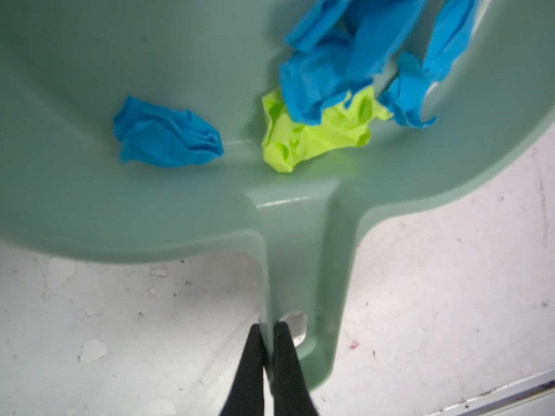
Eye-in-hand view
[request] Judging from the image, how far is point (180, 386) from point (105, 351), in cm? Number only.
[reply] 4.1
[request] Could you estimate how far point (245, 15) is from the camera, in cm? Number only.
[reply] 7.1
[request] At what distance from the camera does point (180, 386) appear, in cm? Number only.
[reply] 12.2
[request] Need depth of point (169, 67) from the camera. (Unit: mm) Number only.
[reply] 73
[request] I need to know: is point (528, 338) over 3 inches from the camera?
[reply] yes
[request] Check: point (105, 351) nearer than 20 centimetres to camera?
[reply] yes
